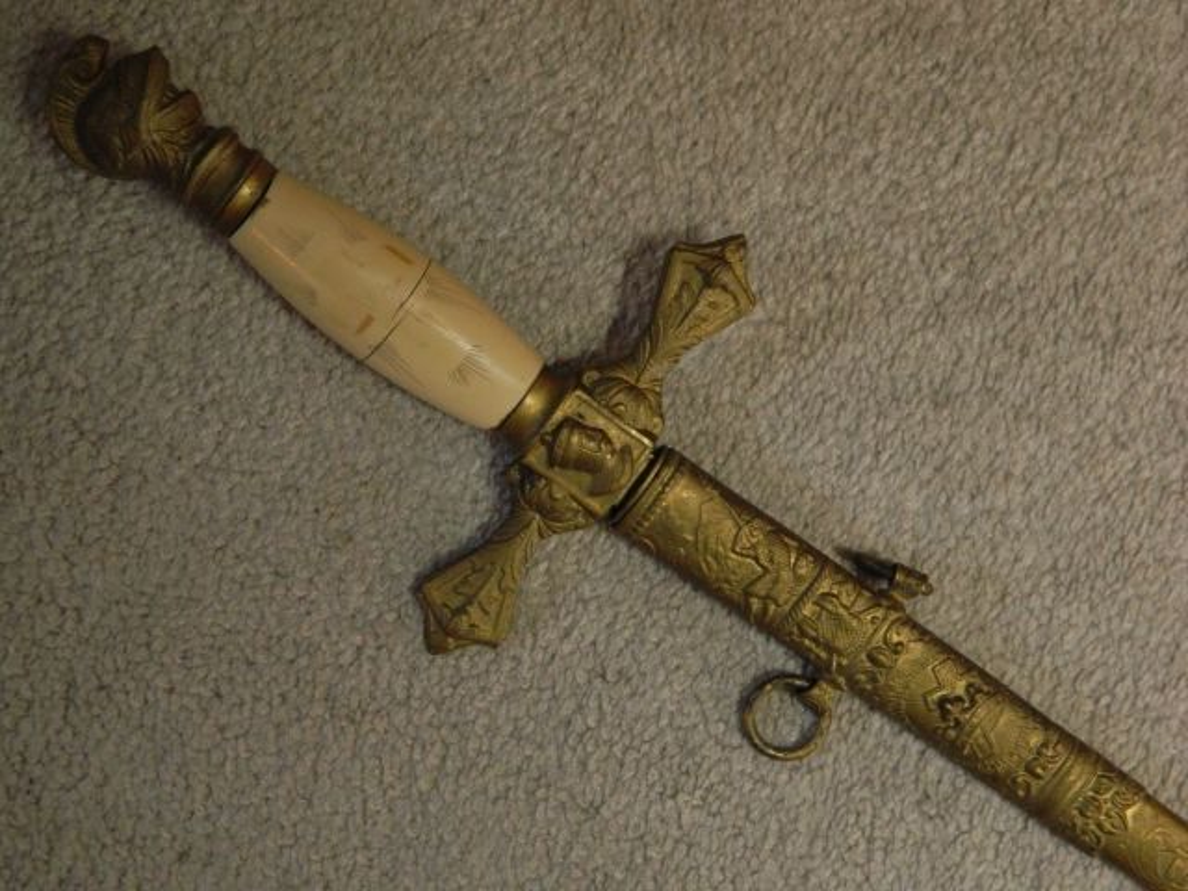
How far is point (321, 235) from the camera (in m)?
0.701
